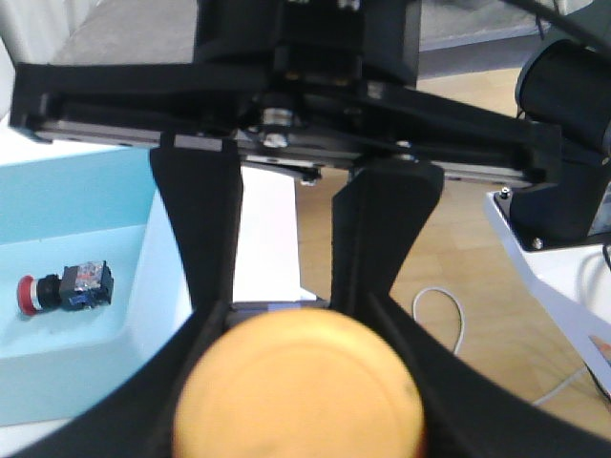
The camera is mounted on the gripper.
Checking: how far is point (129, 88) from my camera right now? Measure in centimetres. Point (129, 88) sits about 12.8 cm away.
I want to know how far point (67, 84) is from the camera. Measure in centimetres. I'd say 12.9 cm.
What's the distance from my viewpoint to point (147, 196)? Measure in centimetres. 51.8 cm from the camera.
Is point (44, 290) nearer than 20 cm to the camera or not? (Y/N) N.
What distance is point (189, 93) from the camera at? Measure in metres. Estimated at 0.127 m.
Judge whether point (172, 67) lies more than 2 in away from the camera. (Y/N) Y.
